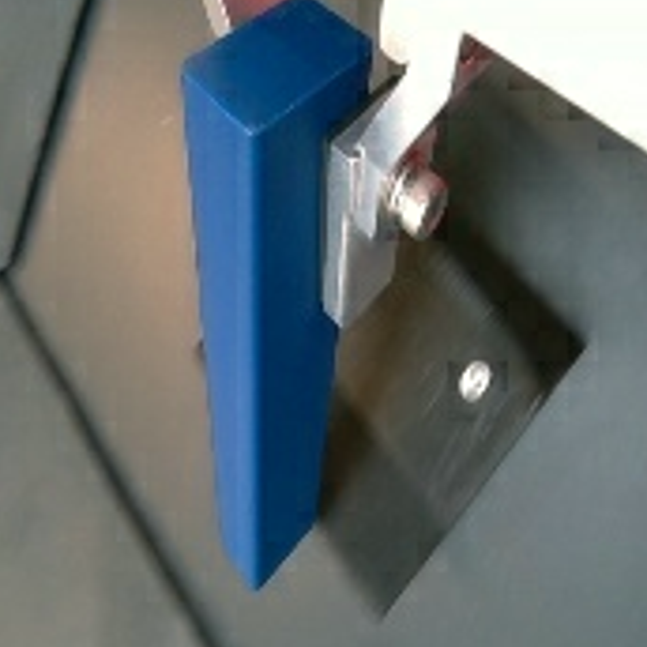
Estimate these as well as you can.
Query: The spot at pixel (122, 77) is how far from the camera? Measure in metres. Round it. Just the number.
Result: 0.33
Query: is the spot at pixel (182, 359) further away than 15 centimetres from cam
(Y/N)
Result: Y
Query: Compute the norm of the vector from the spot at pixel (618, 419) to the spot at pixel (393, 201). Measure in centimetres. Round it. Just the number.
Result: 14
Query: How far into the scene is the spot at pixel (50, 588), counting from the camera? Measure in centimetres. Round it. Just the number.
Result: 33
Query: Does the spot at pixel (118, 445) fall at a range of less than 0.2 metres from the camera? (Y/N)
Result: N
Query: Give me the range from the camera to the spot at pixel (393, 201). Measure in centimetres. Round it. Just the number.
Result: 12
